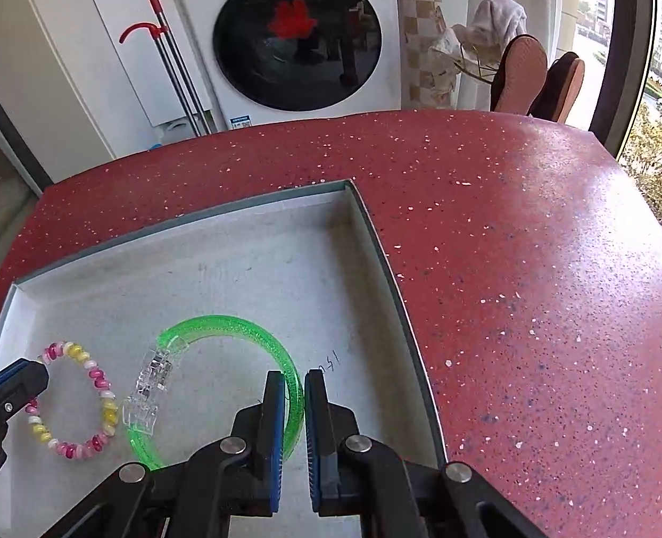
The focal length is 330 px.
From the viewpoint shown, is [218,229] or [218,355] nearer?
[218,355]

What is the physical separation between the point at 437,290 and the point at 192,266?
6.14 inches

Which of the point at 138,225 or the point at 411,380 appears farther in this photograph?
the point at 138,225

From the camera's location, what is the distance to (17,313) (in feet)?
0.581

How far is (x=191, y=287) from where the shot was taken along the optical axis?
19.4cm

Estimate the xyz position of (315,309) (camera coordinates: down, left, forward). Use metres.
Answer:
(0.022, 0.009, 0.178)

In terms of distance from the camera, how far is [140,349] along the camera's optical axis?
170 millimetres

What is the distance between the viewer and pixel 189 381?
0.515 feet

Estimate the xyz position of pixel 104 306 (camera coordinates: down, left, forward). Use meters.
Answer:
(0.024, 0.161, 0.192)

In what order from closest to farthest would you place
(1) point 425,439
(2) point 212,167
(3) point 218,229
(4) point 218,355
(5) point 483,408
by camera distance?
(1) point 425,439 < (5) point 483,408 < (4) point 218,355 < (3) point 218,229 < (2) point 212,167

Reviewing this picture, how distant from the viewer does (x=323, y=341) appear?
0.167m

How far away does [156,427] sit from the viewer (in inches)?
5.58

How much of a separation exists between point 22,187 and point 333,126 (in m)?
1.056

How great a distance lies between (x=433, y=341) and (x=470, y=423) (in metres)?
0.048

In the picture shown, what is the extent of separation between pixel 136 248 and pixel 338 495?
20.4cm

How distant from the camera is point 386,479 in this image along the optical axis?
5.9 cm

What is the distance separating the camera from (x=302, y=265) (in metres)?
0.197

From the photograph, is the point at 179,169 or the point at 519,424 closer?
the point at 519,424

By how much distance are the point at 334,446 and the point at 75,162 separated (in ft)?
3.350

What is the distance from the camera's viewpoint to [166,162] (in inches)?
11.98

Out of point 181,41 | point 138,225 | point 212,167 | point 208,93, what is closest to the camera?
point 138,225

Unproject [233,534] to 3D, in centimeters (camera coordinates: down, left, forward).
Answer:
(12.2, 4.1, 10.9)
